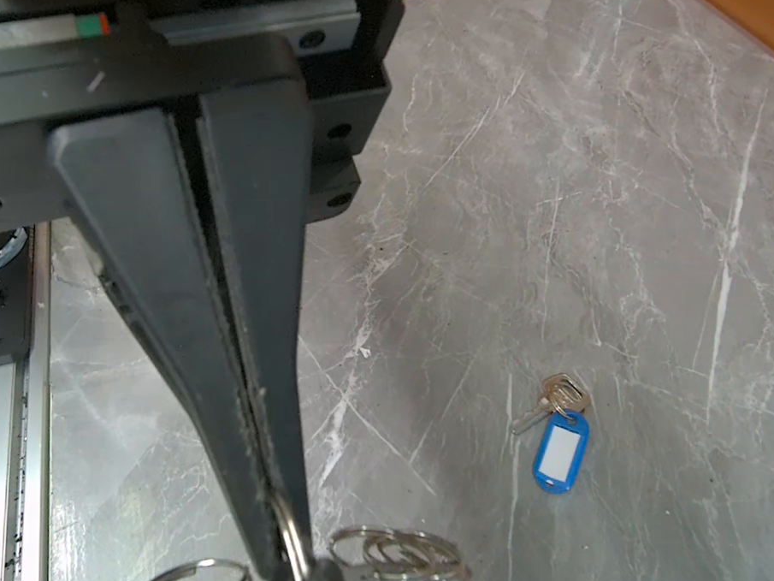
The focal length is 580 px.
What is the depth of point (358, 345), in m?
0.375
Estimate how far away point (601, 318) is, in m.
0.388
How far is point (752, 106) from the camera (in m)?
0.532
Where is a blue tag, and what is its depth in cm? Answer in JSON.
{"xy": [562, 449], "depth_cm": 32.8}
